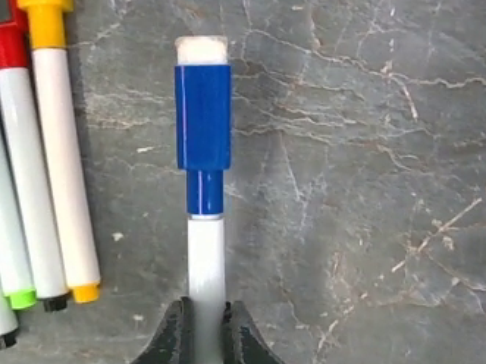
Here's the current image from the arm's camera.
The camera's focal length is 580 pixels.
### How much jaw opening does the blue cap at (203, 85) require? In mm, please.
Around 12mm

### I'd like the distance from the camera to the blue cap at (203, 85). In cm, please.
Around 13cm

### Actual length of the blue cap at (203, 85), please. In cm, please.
Around 3cm

